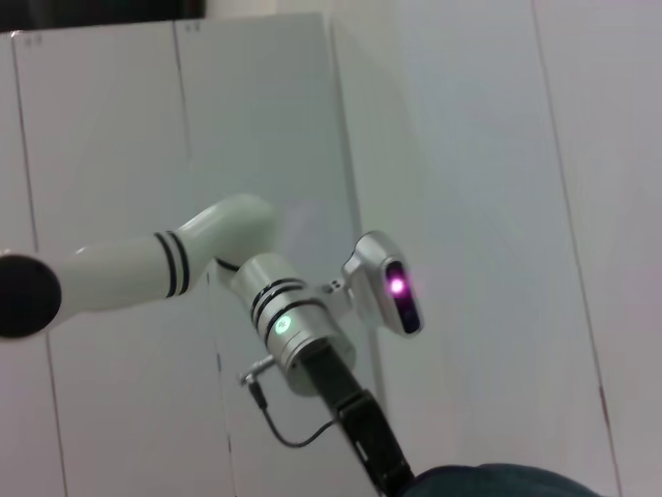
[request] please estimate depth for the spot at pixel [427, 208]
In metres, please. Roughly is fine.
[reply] About 1.06 metres.
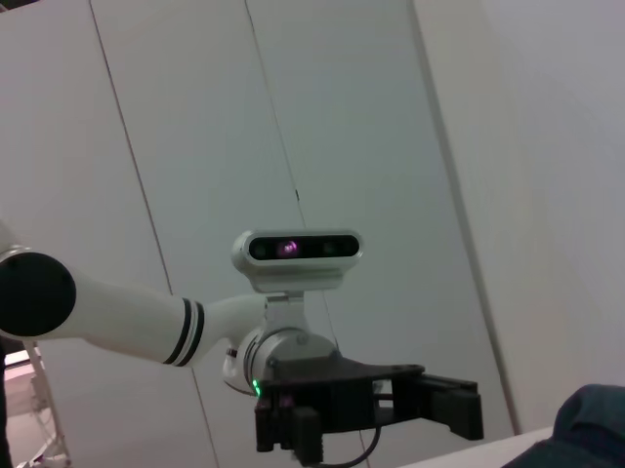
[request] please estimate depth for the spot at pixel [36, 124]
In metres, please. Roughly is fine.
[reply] About 1.31 metres.
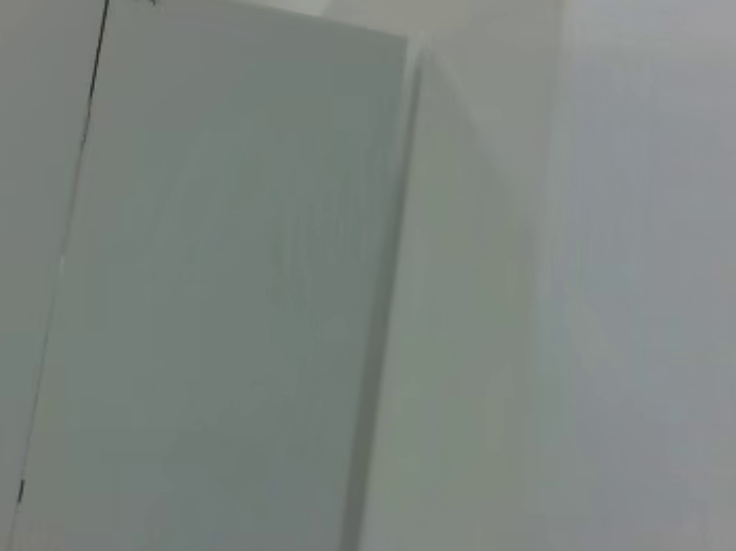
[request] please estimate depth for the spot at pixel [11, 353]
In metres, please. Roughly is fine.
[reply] About 1.29 metres.
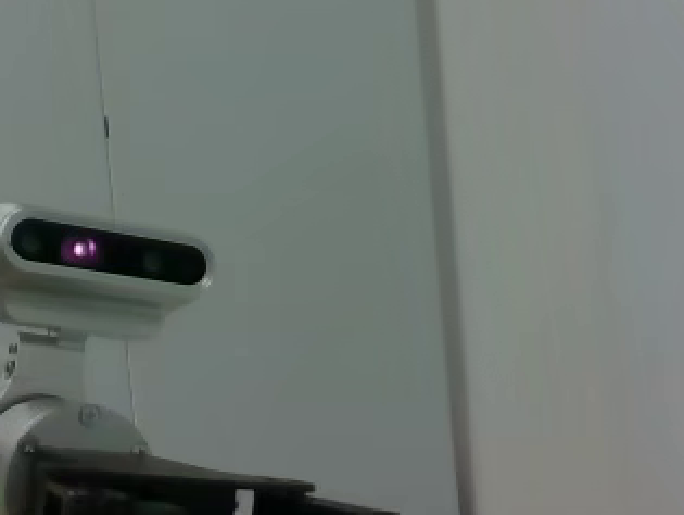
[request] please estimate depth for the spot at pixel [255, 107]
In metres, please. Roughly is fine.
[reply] About 1.39 metres.
